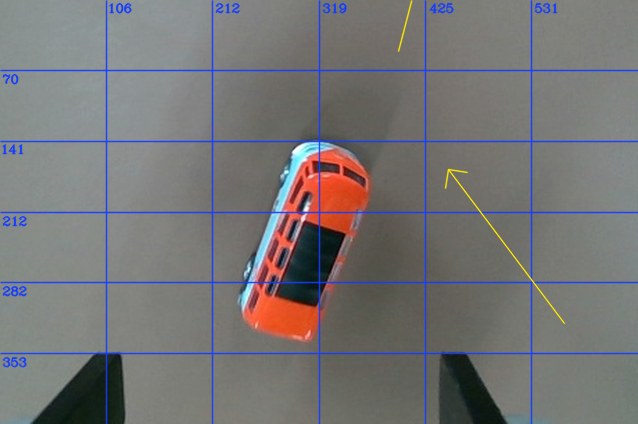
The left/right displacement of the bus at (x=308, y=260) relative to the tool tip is 0.5cm to the right.
